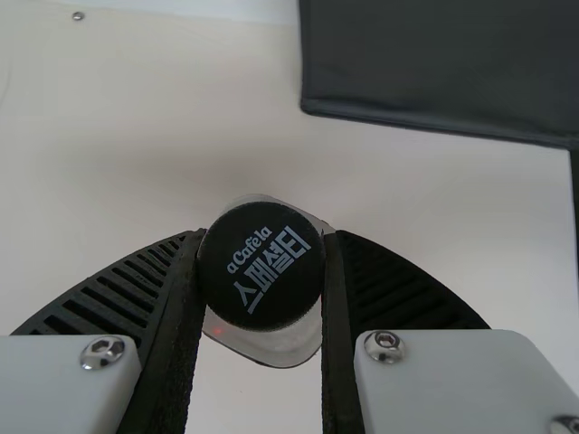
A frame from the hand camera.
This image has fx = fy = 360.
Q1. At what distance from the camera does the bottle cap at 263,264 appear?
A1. 10.1 cm

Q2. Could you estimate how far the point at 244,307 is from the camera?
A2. 10.1 cm

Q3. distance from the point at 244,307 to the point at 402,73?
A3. 29.0 cm

